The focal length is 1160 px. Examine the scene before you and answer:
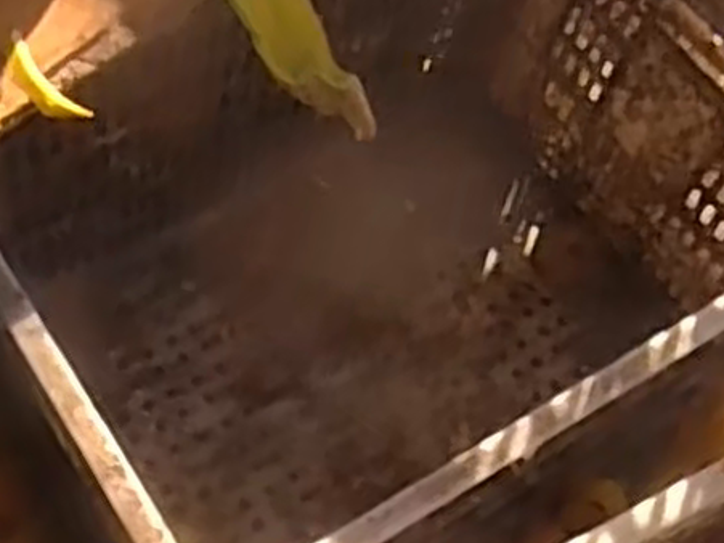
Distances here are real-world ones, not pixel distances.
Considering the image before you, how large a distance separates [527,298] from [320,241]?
171mm

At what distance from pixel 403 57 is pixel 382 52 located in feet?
0.059

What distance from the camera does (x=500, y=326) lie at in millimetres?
921

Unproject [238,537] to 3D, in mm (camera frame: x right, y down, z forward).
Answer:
(-87, 186, 799)

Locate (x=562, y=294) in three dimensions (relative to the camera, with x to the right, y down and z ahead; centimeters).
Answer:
(15.8, 1.9, 94.0)

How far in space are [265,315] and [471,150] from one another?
0.774 feet

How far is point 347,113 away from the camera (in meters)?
0.657

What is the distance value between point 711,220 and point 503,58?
0.229 m

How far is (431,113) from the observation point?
0.995 meters

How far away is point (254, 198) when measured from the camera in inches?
36.73

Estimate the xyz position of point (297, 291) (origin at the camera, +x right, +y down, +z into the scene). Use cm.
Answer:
(-5.2, 1.6, 90.8)

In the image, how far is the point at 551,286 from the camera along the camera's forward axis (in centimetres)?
94.3

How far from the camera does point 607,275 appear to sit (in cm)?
94.8

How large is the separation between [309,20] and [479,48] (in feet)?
1.232

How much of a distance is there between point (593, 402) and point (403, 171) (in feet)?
1.344

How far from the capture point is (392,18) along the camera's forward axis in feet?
3.207

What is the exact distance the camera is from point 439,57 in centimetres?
99.0

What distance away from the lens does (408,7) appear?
978 millimetres
